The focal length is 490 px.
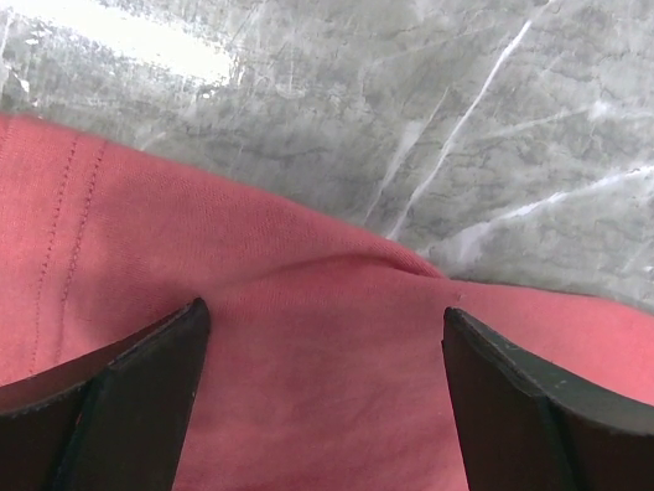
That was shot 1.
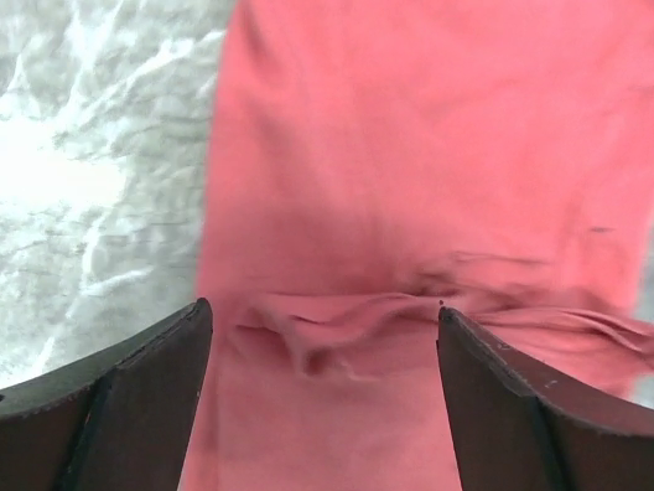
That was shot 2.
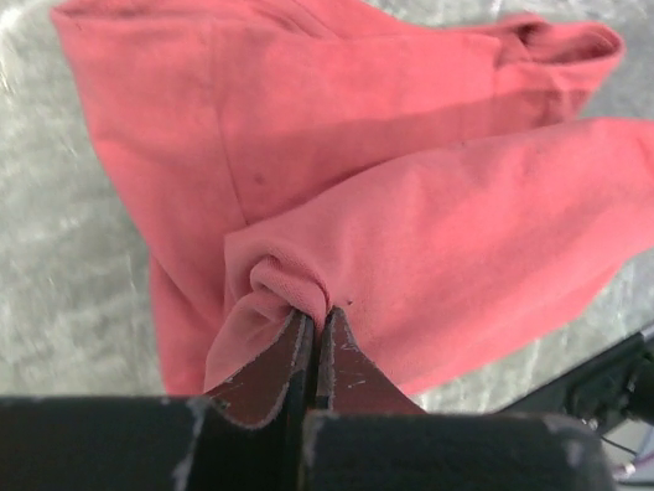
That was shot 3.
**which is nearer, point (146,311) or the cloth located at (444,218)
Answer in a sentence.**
I'd say the cloth located at (444,218).

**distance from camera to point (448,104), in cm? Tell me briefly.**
28.2 centimeters, roughly.

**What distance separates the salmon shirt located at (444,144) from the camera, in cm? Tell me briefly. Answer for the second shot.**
25.9 centimeters, roughly.

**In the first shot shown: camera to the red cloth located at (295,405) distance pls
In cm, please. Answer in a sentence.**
The red cloth located at (295,405) sits about 16.3 centimeters away.

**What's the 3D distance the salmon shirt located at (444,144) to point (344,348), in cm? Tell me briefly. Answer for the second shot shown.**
Around 12.0 centimeters, point to point.

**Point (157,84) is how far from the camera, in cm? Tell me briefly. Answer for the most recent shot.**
About 20.5 centimeters from the camera.

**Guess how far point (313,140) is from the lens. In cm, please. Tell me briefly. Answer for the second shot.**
23.4 centimeters, roughly.

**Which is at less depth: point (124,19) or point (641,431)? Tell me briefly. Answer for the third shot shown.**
Point (124,19), by the look of it.

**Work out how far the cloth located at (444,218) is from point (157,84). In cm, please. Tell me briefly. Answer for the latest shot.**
Straight line: 13.1 centimeters.

